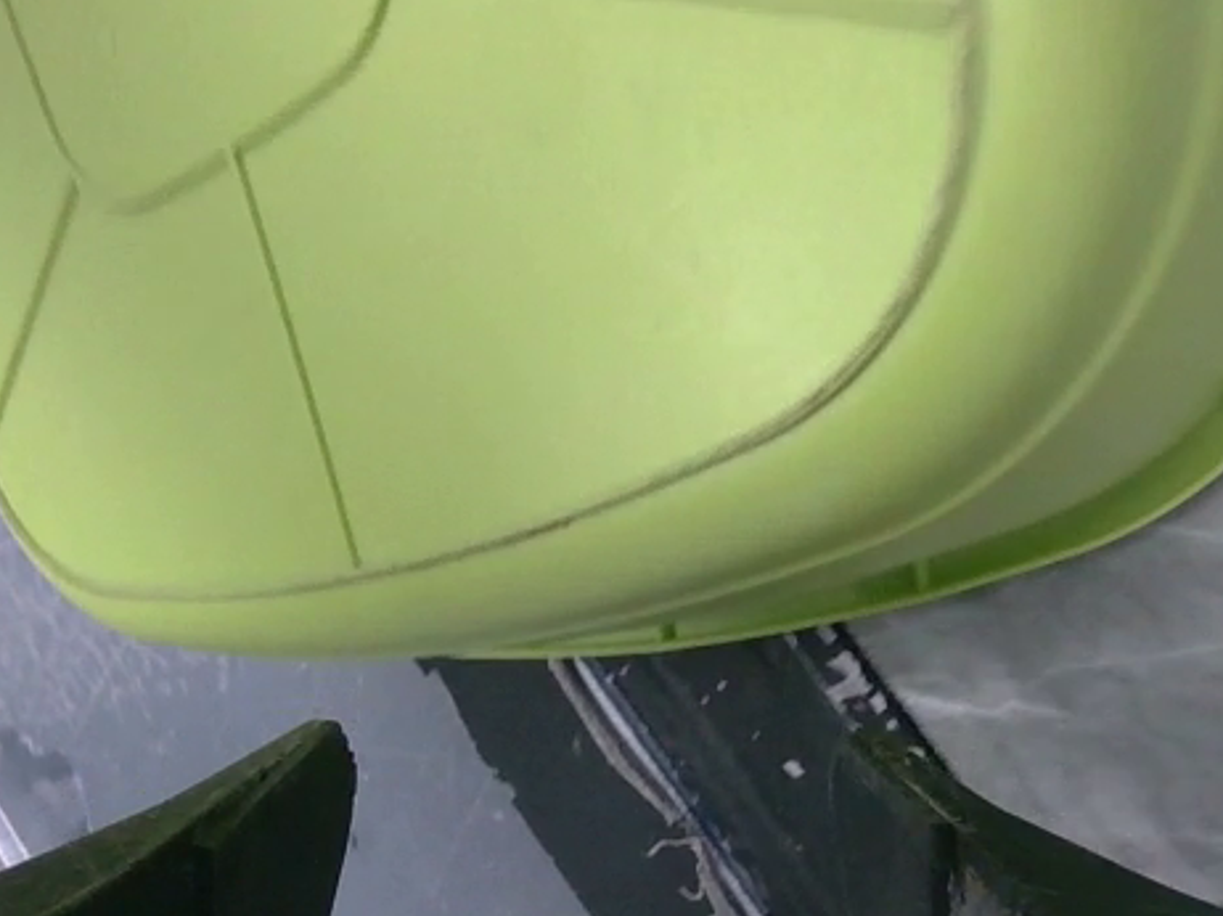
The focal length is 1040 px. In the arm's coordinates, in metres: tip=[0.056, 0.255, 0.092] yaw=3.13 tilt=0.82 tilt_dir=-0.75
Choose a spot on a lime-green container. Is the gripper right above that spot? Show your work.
Lime-green container: at (562, 284)
Spot straight below the gripper: (838, 605)
Error right in the image ~ -0.003 m
Error up in the image ~ 0.061 m
Image right, in the arm's axes = (cos(yaw), sin(yaw)) = (cos(3.13), sin(3.13)) = (-1.000, 0.012)
Image up, in the arm's axes = (-sin(yaw), cos(yaw)) = (-0.012, -1.000)
Move = error right * image right + error up * image up = -0.003 * (-1.000, 0.012) + 0.061 * (-0.012, -1.000) = (0.002, -0.061) m
New position = tip + move = (0.056, 0.255) + (0.002, -0.061) = (0.058, 0.194) m
Length of the move = sqrt(0.002**2 + (-0.061)**2) = 0.061 m
Lined up (within 0.02 m)? 0.061 >= 0.02, so no
